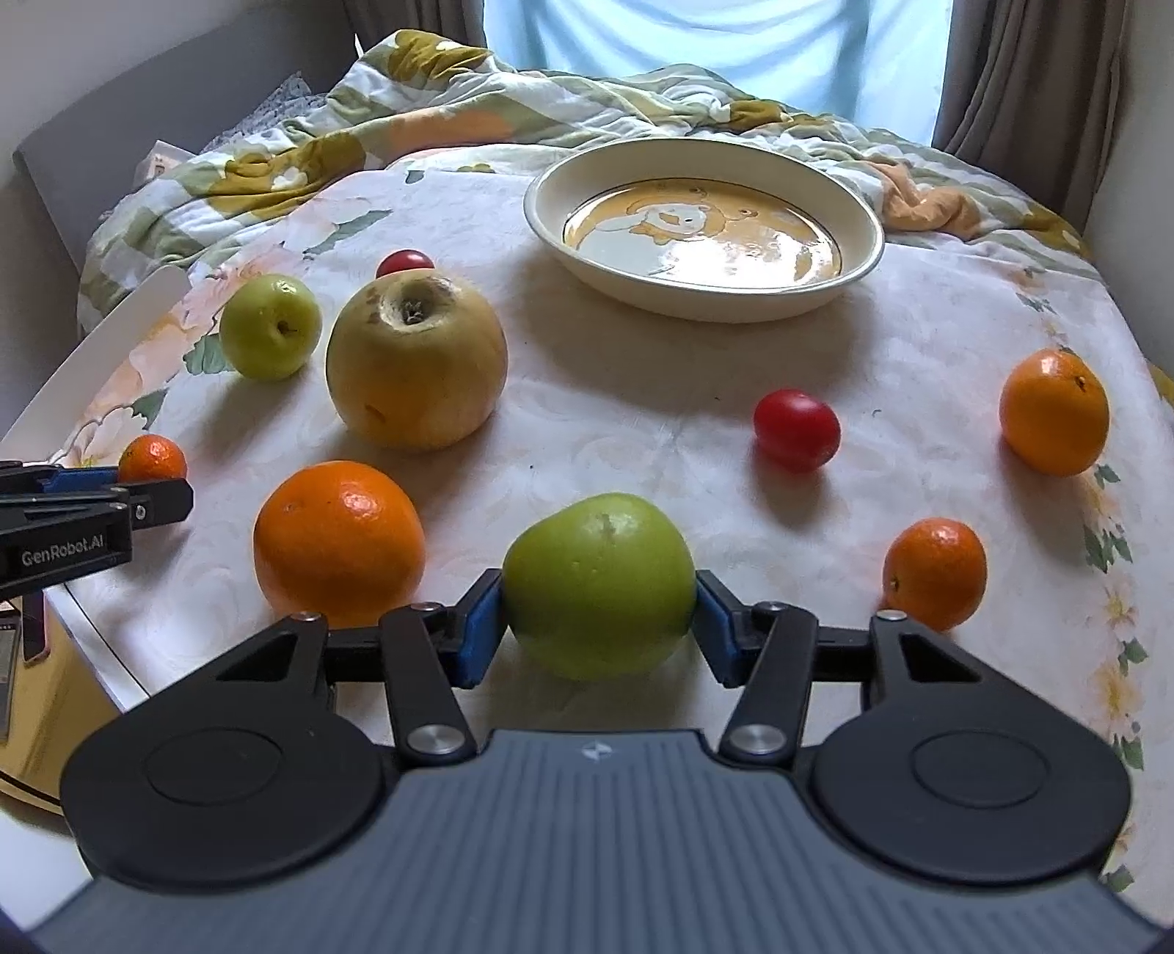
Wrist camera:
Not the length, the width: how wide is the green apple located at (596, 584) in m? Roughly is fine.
About 0.04 meters.
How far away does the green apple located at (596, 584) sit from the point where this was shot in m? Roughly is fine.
About 0.11 meters.
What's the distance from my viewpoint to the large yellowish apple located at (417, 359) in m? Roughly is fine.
About 0.17 meters.
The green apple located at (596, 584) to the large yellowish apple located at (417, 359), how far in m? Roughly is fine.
About 0.10 meters.
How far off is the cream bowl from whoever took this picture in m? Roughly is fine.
About 0.31 meters.
